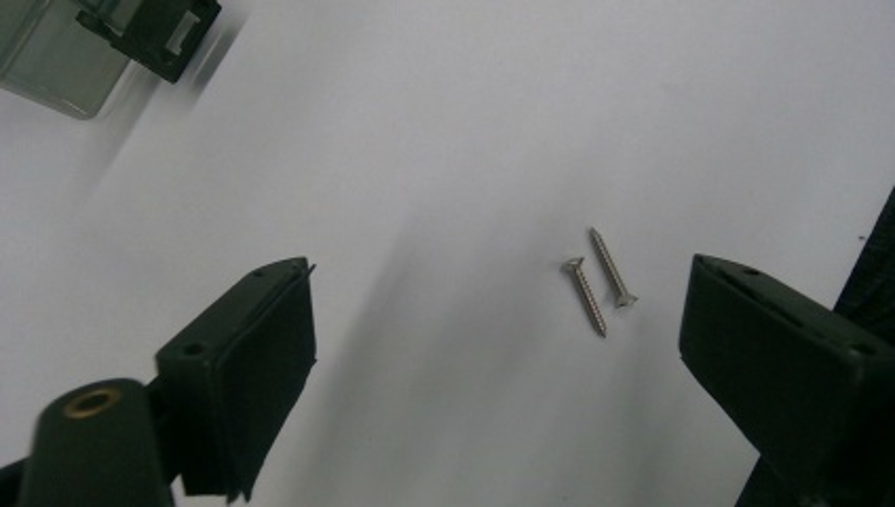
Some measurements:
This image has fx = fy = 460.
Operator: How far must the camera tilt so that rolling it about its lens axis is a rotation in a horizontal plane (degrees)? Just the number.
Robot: 3
